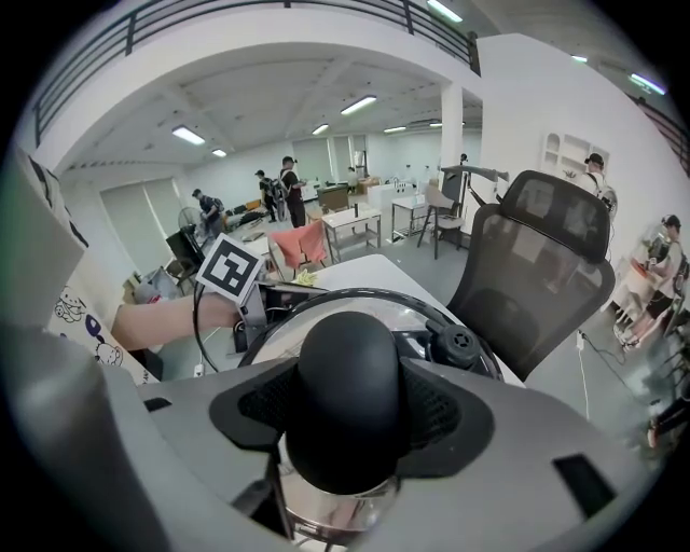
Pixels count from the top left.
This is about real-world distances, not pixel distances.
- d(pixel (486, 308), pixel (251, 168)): 727.7 centimetres.
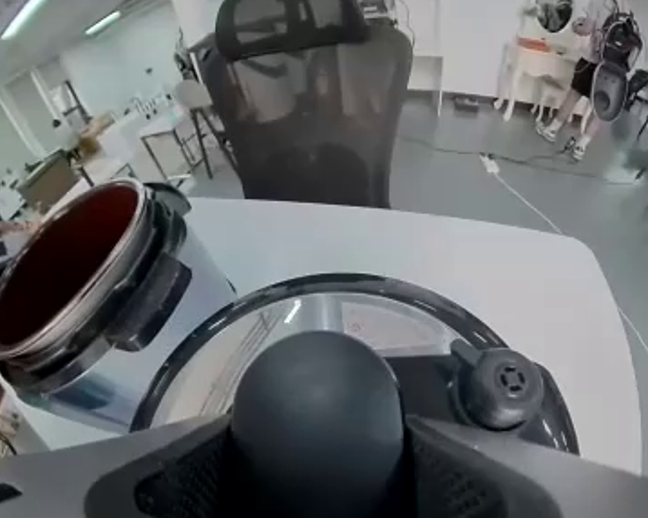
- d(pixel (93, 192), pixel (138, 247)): 15.9 centimetres.
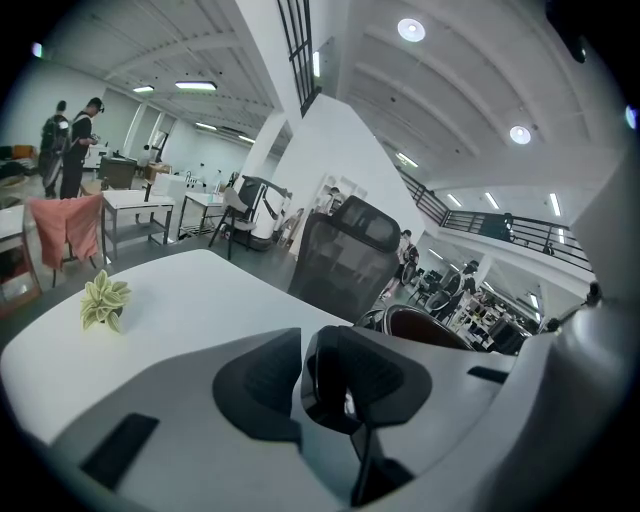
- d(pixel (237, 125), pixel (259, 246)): 489.8 centimetres.
